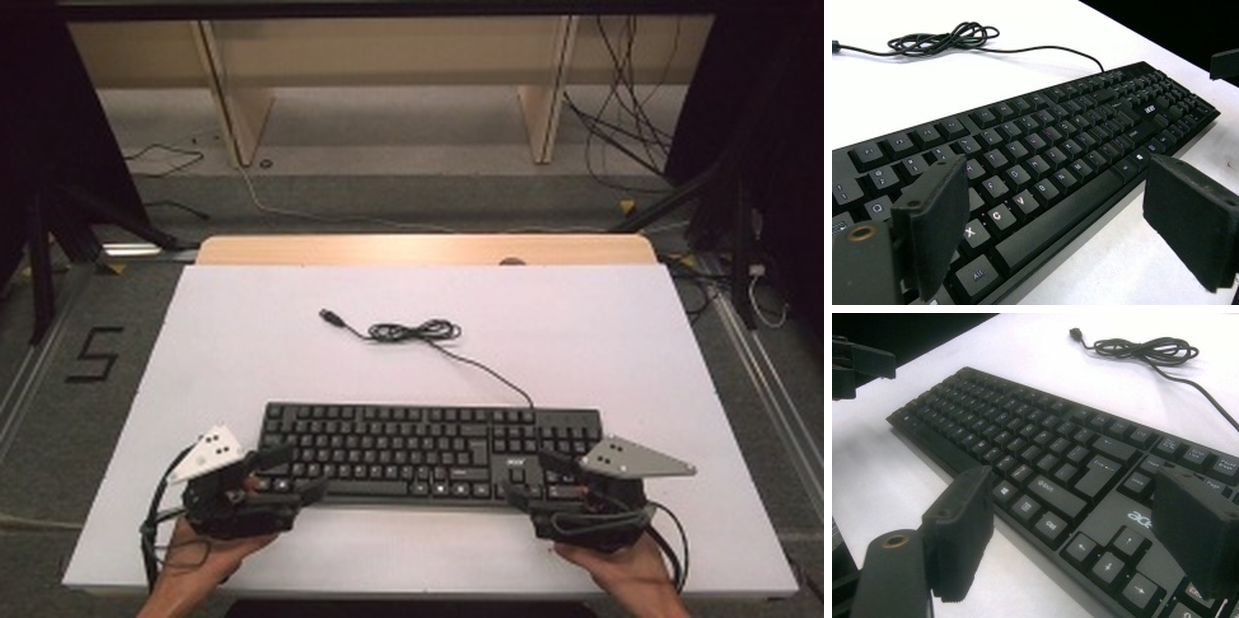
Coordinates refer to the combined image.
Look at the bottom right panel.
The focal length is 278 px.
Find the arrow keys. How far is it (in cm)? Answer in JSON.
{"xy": [1115, 557], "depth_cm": 15.1}
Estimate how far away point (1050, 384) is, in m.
0.336
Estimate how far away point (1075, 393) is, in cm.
31.1
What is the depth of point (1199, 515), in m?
0.071
